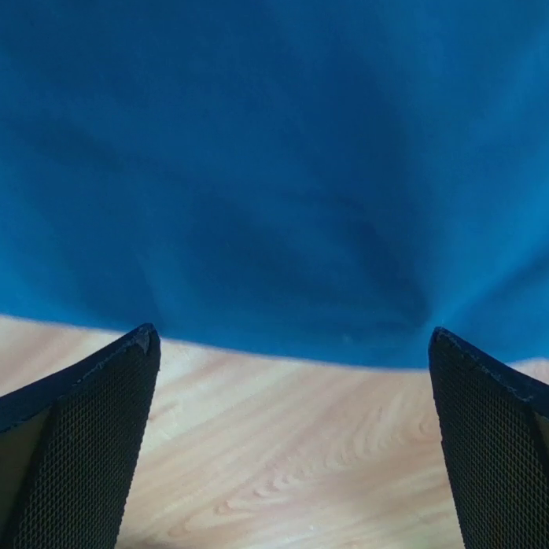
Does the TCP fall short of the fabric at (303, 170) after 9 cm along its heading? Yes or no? No.
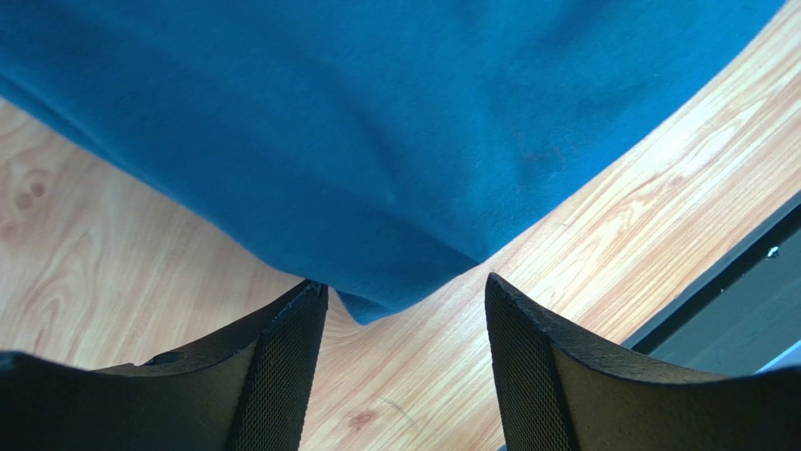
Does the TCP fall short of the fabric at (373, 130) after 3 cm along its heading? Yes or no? No.
